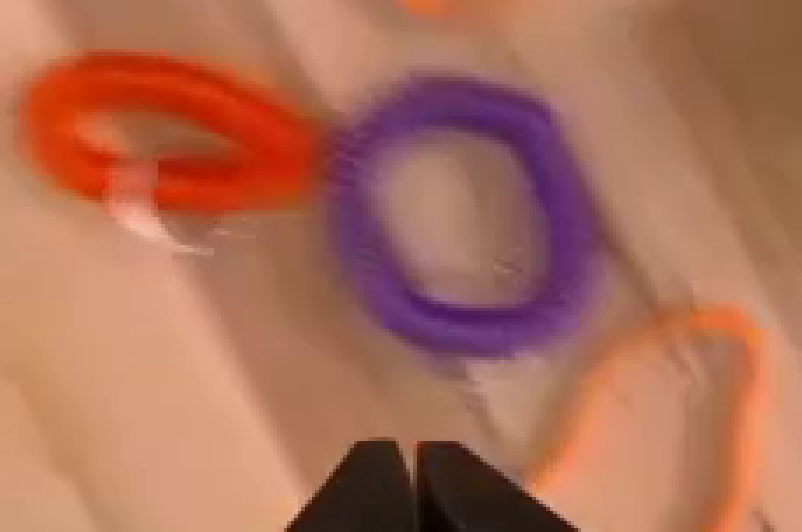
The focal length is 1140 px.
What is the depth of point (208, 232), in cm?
22.4
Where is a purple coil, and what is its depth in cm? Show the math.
Pixel: (443, 106)
Opposite edges: (462, 78), (462, 355)
Size in the image = 355 − 78 = 277 px
Real size ≈ 4.9 cm
Depth = focal length × real size / size in the image = 1140 × 4.9 / 277 = 20.2 cm
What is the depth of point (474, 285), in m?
0.206
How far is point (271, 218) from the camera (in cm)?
21.8
